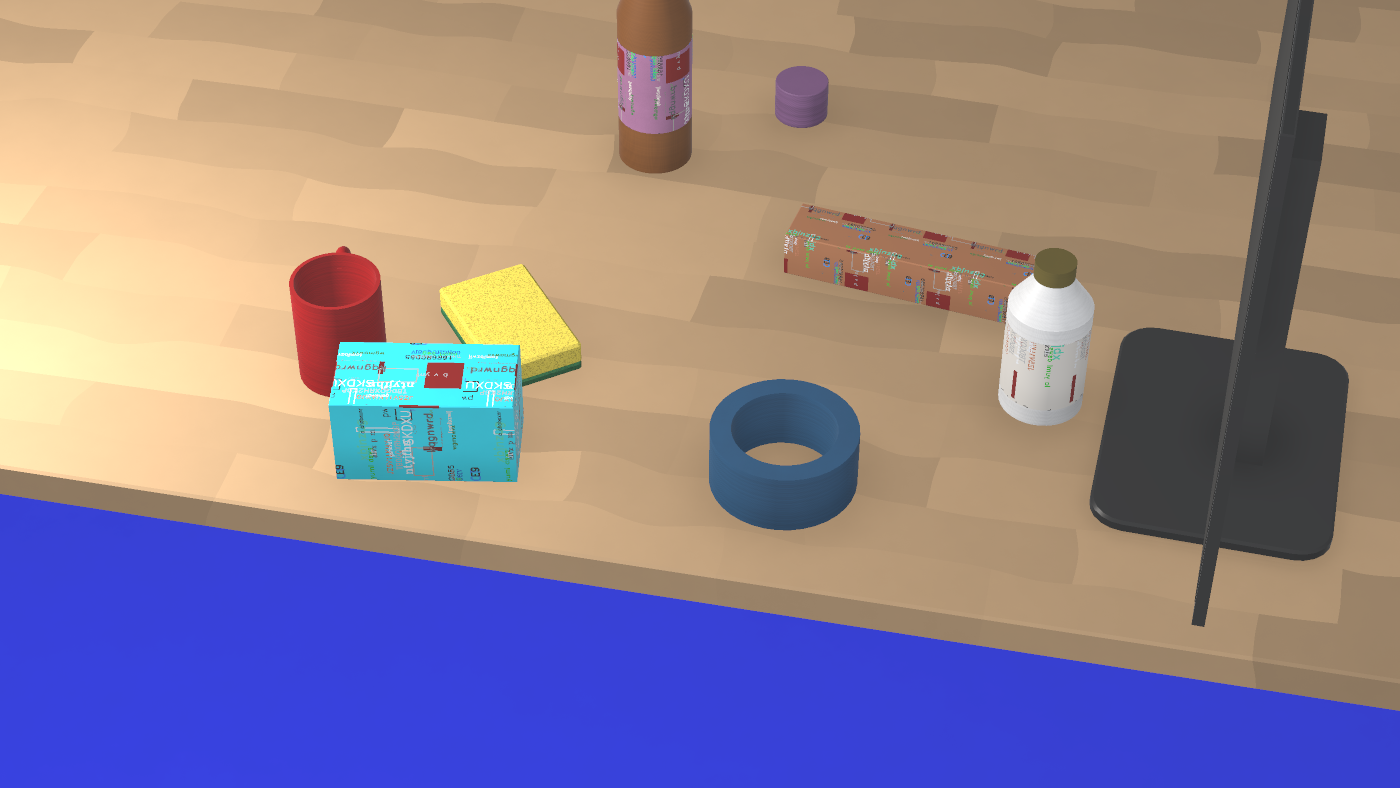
What's the depth to the mug @ [333, 312], in m?
Close to 1.95 m.
closest to cam between point [989, 252] and point [828, 722]?
Point [989, 252] is nearer the lens.
How far away from the viewer does the box @ [427, 411] sit, in m?
That's 1.89 m.
How far are the box @ [427, 411] and the monitor @ [1192, 375] from each other, in m?
That's roughly 0.57 m.
Depth to the monitor @ [1192, 375], please. (Unit: m)
I'd estimate 2.01 m.
